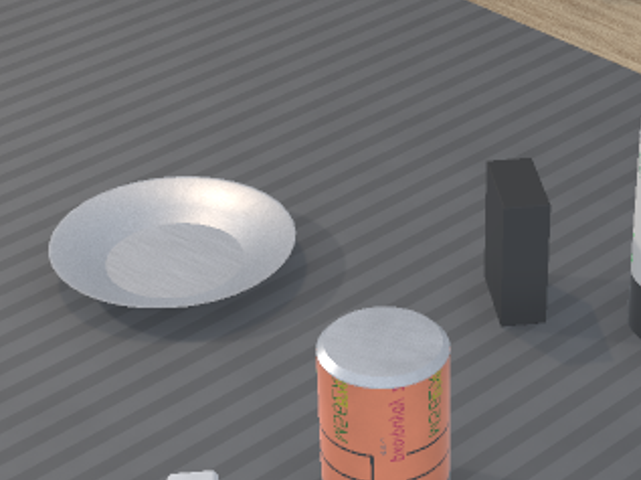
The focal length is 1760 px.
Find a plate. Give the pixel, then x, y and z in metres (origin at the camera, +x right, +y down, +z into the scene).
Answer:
(172, 242), at (-0.105, 0.001, 1.258)

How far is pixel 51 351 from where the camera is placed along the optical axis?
1158mm

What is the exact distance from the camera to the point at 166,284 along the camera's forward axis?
1212 mm

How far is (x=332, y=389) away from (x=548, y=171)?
0.43m

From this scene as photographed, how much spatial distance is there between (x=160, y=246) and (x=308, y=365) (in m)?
0.18

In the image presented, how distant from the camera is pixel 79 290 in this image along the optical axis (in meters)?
1.18

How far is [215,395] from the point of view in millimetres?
1111

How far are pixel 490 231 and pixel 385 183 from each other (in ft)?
0.56

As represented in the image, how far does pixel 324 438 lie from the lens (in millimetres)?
985

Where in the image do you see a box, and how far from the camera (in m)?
(516, 242), 1.127 m

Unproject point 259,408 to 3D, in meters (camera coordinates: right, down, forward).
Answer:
(-0.038, 0.105, 1.099)

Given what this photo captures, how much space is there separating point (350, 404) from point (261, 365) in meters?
0.20

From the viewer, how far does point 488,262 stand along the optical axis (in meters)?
1.19

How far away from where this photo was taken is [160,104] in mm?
1443

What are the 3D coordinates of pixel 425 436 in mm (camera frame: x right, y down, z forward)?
(58, 108, 964)

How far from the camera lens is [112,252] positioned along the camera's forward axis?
4.099 ft
